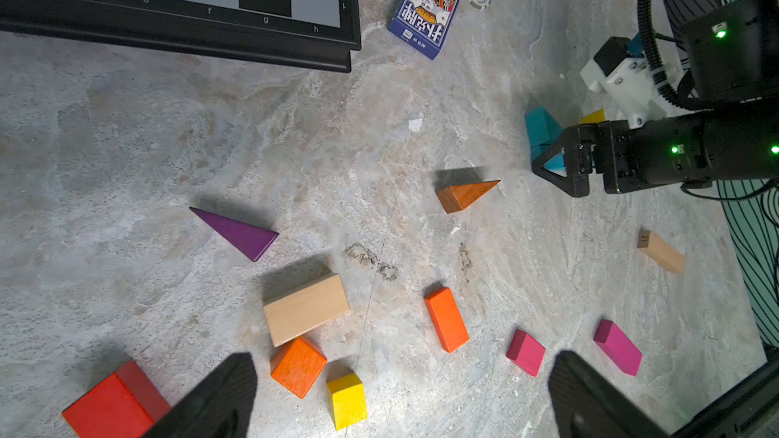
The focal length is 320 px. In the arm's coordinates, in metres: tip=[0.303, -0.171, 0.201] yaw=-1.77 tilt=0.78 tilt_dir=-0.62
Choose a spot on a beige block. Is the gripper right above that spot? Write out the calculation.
Beige block: pixel (305, 308)
Spot straight below the gripper: (320, 305)
Offset right in the image ≈ -0.010 m
Offset up in the image ≈ -0.002 m
Image right, in the arm's axes = (cos(yaw), sin(yaw)) = (cos(-1.77), sin(-1.77)) = (-0.198, -0.980)
Image up, in the arm's axes = (-sin(yaw), cos(yaw)) = (0.980, -0.198)
Move = offset right * image right + offset up * image up = -0.010 * (-0.198, -0.980) + (-0.002) * (0.980, -0.198) = (0.000, 0.010) m
Goal = tip + move = (0.303, -0.171) + (0.000, 0.010) = (0.303, -0.161) m
Length of the move = sqrt(0.000^2 + 0.010^2) = 0.010 m
Lined up (within 0.02 m)? 0.010 < 0.02, so yes
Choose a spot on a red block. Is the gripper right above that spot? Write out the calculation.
Red block: pixel (116, 410)
Spot straight below the gripper: (320, 305)
Offset right in the image ≈ -0.116 m
Offset up in the image ≈ -0.051 m
Image right, in the arm's axes = (cos(yaw), sin(yaw)) = (cos(-1.77), sin(-1.77)) = (-0.198, -0.980)
Image up, in the arm's axes = (-sin(yaw), cos(yaw)) = (0.980, -0.198)
Move = offset right * image right + offset up * image up = -0.116 * (-0.198, -0.980) + (-0.051) * (0.980, -0.198) = (-0.027, 0.124) m
Goal = tip + move = (0.303, -0.171) + (-0.027, 0.124) = (0.276, -0.047) m
Length of the move = sqrt((-0.027)^2 + 0.124^2) = 0.127 m
Lined up (within 0.02 m)? 0.127 >= 0.02, so no
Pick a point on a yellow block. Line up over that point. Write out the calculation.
Yellow block: pixel (346, 400)
Spot straight below the gripper: (320, 305)
Offset right in the image ≈ 0.024 m
Offset up in the image ≈ -0.067 m
Image right, in the arm's axes = (cos(yaw), sin(yaw)) = (cos(-1.77), sin(-1.77)) = (-0.198, -0.980)
Image up, in the arm's axes = (-sin(yaw), cos(yaw)) = (0.980, -0.198)
Move = offset right * image right + offset up * image up = 0.024 * (-0.198, -0.980) + (-0.067) * (0.980, -0.198) = (-0.070, -0.010) m
Goal = tip + move = (0.303, -0.171) + (-0.070, -0.010) = (0.233, -0.181) m
Length of the move = sqrt((-0.070)^2 + (-0.010)^2) = 0.071 m
Lined up to begin with (within 0.02 m)? 0.071 >= 0.02, so no
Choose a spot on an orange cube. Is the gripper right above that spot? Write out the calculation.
Orange cube: pixel (298, 367)
Spot straight below the gripper: (320, 305)
Offset right in the image ≈ -0.013 m
Offset up in the image ≈ -0.039 m
Image right, in the arm's axes = (cos(yaw), sin(yaw)) = (cos(-1.77), sin(-1.77)) = (-0.198, -0.980)
Image up, in the arm's axes = (-sin(yaw), cos(yaw)) = (0.980, -0.198)
Move = offset right * image right + offset up * image up = -0.013 * (-0.198, -0.980) + (-0.039) * (0.980, -0.198) = (-0.036, 0.020) m
Goal = tip + move = (0.303, -0.171) + (-0.036, 0.020) = (0.267, -0.151) m
Length of the move = sqrt((-0.036)^2 + 0.020^2) = 0.041 m
Lined up (within 0.02 m)? 0.041 >= 0.02, so no
